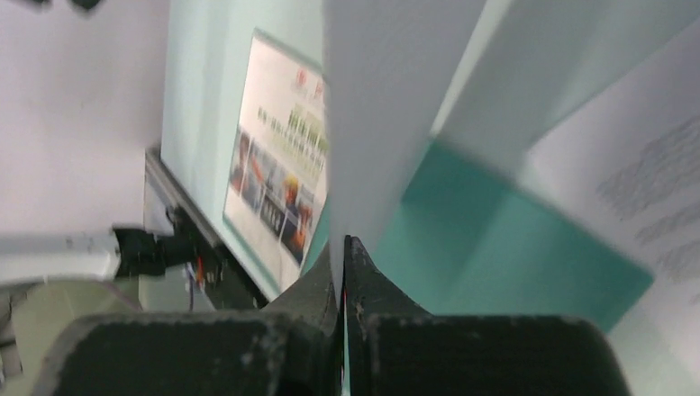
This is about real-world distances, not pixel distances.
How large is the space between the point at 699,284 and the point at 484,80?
18.1 cm

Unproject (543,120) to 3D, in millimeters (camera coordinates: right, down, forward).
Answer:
(131, -53, 261)

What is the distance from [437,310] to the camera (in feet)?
1.130

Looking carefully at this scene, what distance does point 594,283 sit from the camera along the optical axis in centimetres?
25.1

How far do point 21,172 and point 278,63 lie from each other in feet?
2.096

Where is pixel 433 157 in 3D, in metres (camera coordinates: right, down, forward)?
(0.070, -0.035, 0.327)

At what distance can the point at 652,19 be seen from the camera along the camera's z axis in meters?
0.214

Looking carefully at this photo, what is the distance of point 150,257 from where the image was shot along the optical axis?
0.639 meters

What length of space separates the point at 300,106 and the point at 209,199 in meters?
0.310

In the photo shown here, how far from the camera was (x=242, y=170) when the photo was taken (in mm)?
570

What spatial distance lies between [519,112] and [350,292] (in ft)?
0.764

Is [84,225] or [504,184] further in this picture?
[84,225]

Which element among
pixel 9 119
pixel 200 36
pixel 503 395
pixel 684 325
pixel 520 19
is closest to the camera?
pixel 503 395

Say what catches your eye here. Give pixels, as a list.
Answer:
- text file [394, 98]

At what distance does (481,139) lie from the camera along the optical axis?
0.296m

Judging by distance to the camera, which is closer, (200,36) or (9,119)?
(200,36)

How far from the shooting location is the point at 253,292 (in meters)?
0.600

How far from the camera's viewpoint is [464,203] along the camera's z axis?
31.2 cm
